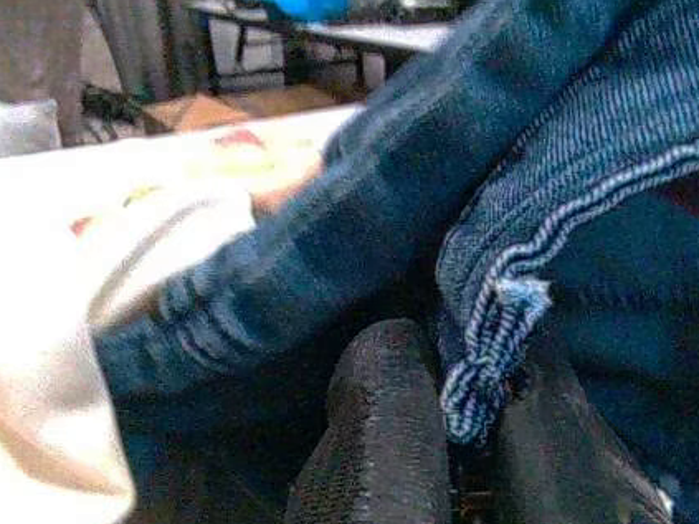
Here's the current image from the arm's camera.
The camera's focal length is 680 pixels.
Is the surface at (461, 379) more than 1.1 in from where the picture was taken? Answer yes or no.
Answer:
Yes.
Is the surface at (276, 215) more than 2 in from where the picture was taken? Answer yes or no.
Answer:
Yes.
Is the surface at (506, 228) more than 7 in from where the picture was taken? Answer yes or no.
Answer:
No.
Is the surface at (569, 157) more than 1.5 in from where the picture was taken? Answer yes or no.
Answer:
Yes.
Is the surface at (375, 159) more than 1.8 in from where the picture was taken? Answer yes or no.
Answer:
Yes.
